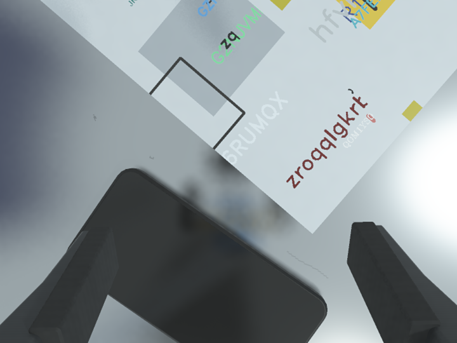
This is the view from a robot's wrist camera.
Tell me if the tool tip is pointed at pixel 312,103 with no more than 3.9 cm of miss. Answer: No
Camera frame question: should the TCP go up or down to point at the phone seen at 198,271? Answer: Down
What's the forward offset of the phone seen at 198,271 from the fingertips along the tool axis? Answer: 8.0 cm
gripper cam: up or down to line up with pixel 452,25? Answer: Up
From the wrist camera view, how far is pixel 414,130 from the fingertips? Answer: 15.9 cm
What direction, left or right, puts the gripper in line with the phone seen at 198,271? Answer: Left
